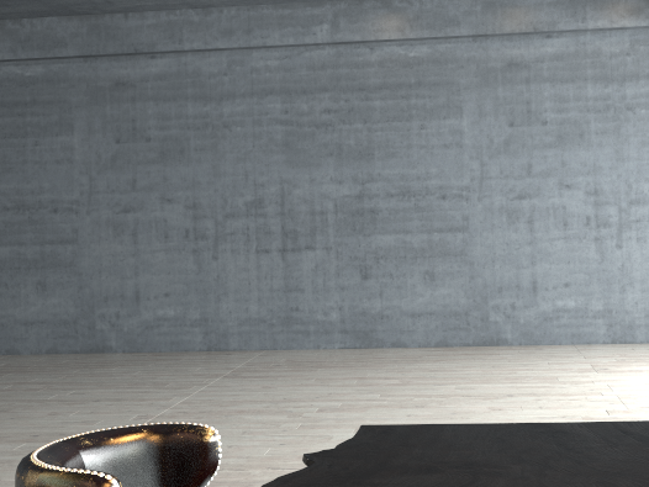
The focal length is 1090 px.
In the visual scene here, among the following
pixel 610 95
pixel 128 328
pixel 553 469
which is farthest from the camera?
pixel 128 328

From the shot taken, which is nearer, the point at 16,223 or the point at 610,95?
the point at 610,95

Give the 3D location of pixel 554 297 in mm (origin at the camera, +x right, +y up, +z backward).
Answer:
(2803, -658, -13341)

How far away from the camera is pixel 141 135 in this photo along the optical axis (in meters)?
14.0

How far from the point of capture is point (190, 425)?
2250 millimetres

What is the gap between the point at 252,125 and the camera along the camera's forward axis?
13.8 metres

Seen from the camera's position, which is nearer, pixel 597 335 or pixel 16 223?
pixel 597 335

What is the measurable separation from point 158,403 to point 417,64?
231 inches

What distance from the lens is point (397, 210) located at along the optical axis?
13.6m

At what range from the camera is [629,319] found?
1322cm

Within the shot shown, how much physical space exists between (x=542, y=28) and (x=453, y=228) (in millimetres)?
2661

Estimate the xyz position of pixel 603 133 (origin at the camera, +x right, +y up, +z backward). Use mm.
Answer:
(3400, 1337, -13224)

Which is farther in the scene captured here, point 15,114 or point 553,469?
point 15,114

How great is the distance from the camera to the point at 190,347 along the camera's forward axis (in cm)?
1396

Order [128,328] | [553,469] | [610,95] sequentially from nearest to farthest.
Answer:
1. [553,469]
2. [610,95]
3. [128,328]

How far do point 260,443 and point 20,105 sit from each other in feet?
26.3

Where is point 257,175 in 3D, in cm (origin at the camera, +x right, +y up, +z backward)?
(-85, 86, -1381)

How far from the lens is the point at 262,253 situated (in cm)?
1381

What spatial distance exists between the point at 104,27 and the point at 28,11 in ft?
3.08

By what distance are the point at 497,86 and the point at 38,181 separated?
6001mm

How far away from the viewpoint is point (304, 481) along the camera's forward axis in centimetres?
247

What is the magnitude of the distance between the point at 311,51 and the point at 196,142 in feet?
6.12

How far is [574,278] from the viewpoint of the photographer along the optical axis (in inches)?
524
